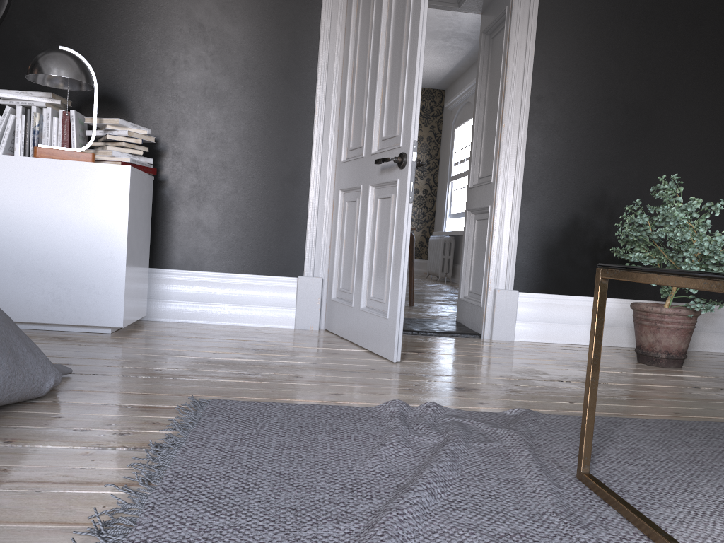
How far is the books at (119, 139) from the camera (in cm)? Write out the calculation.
Edge pixels: (96, 137), (142, 140)
Actual span ≈ 26.1 cm
Span in the image = √((142 − 96)² + (140 − 137)²) = 46 px
Focal length ≈ 630 px
Depth = focal length × actual span ÷ span in the image = 630 × 26.1 ÷ 46 = 357.5 cm
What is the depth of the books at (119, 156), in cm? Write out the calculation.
Edge pixels: (85, 151), (152, 159)
Actual span ≈ 38.6 cm
Span in the image = √((152 − 85)² + (159 − 151)²) = 67 px
Depth = focal length × actual span ÷ span in the image = 630 × 38.6 ÷ 67 = 363.0 cm
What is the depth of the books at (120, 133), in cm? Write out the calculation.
Edge pixels: (85, 132), (155, 138)
Actual span ≈ 39.7 cm
Span in the image = √((155 − 85)² + (138 − 132)²) = 70 px
Depth = focal length × actual span ÷ span in the image = 630 × 39.7 ÷ 70 = 357.3 cm
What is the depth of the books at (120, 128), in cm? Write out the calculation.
Edge pixels: (97, 126), (150, 132)
Actual span ≈ 30.8 cm
Span in the image = √((150 − 97)² + (132 − 126)²) = 53 px
Depth = focal length × actual span ÷ span in the image = 630 × 30.8 ÷ 53 = 366.1 cm
